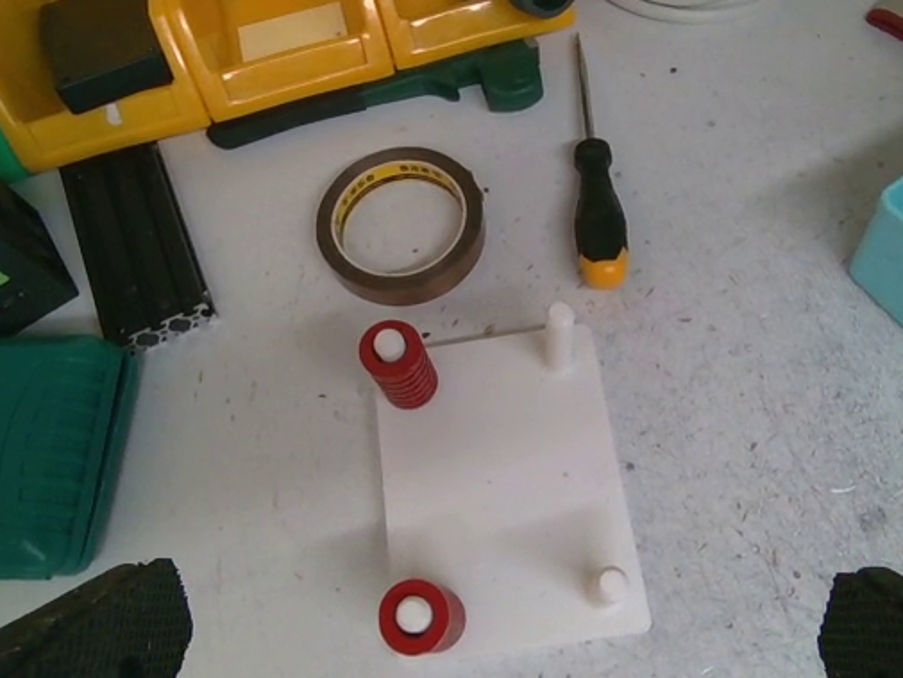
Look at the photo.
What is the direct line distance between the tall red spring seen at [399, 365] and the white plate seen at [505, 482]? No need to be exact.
Approximately 8 centimetres.
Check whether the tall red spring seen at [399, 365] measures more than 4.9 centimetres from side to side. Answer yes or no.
No.
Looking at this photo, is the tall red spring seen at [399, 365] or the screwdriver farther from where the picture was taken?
The screwdriver.
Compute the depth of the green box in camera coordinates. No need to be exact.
Approximately 34 centimetres.
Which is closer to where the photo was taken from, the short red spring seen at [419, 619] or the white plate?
The short red spring.
